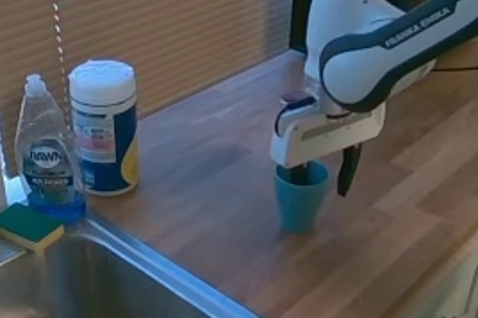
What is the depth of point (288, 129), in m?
1.008
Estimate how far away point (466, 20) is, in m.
0.767
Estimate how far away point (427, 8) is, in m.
0.789
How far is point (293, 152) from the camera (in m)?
1.028
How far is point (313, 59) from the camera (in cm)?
100.3
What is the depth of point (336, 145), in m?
1.069
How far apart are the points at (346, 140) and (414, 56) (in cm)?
28.1
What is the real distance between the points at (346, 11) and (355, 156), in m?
0.262
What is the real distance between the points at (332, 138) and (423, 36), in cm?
28.5
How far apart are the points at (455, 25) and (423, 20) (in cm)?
3.5
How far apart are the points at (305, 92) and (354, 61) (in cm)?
18.1
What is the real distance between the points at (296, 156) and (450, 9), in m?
0.328
